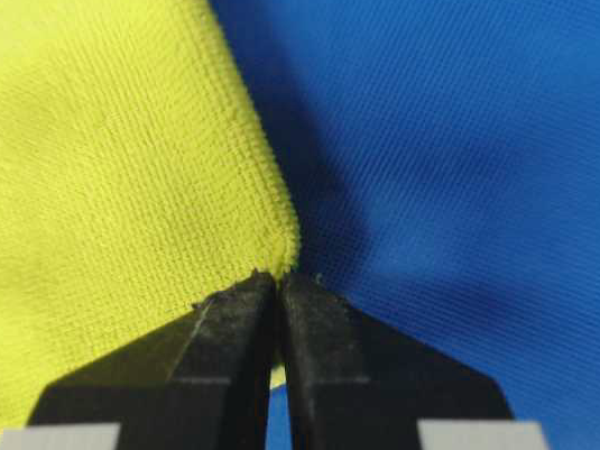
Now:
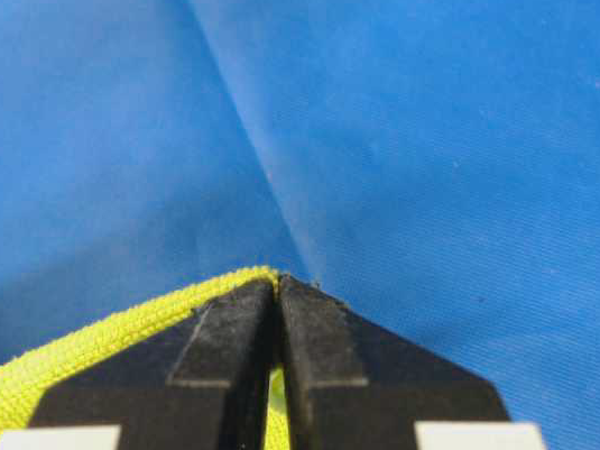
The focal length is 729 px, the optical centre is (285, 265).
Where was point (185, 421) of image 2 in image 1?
on the gripper
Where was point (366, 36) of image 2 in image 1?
out of view
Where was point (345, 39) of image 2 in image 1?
out of view
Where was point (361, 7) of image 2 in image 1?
out of view
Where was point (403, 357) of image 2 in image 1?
on the gripper
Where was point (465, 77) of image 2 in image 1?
out of view
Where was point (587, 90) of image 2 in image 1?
out of view
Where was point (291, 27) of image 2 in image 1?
out of view
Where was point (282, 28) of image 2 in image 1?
out of view
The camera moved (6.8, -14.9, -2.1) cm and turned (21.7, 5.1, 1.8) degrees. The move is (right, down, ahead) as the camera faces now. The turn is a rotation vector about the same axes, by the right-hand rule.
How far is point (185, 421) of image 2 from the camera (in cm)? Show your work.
Same point in image 1: it moves with the camera, so can't triangulate
Depth by eye ≈ 7.9 cm
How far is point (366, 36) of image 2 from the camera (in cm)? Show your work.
Same point in image 1: out of view, so can't triangulate
Depth by eye ≈ 28.1 cm
